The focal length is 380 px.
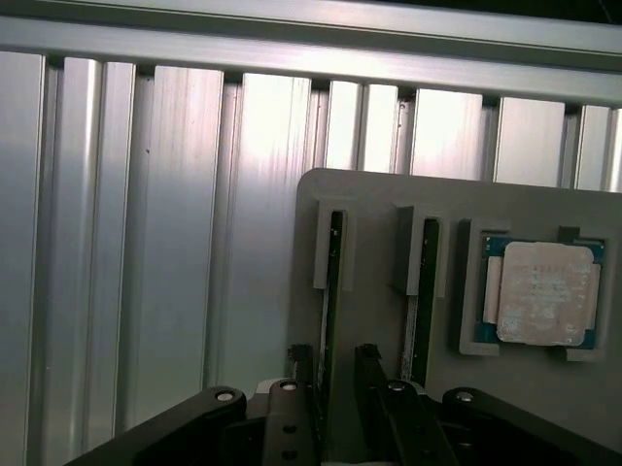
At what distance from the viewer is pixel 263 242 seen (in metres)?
0.175

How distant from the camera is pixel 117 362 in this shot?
0.176m

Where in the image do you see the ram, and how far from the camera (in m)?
(333, 282), 0.149 m

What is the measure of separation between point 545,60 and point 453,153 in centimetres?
6.3

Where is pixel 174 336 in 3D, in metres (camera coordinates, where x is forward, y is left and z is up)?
(0.176, 0.063, -0.046)

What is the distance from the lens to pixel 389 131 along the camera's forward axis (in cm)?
17.7

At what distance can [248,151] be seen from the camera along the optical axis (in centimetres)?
17.5

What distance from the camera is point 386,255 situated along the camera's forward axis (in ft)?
0.561

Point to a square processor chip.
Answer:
[538, 292]

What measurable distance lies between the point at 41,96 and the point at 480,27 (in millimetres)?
203

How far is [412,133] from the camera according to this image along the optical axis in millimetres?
177

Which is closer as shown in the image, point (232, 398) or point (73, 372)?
point (232, 398)

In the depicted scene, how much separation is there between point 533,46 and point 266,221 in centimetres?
14.7

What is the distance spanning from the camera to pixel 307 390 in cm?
10.7

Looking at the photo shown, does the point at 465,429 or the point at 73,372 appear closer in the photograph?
the point at 465,429

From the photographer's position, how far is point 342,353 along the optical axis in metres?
0.171

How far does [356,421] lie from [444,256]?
0.083 m

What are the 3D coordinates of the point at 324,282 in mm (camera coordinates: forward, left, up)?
(152, -6, -18)
